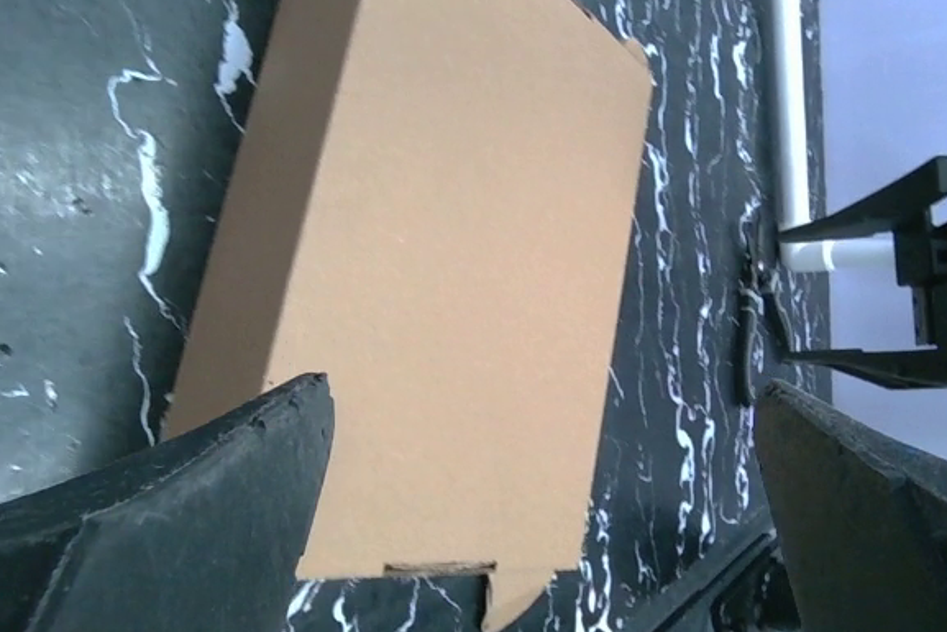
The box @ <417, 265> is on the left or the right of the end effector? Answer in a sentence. To grasp the box @ <417, 265>, the jaws have to slide left.
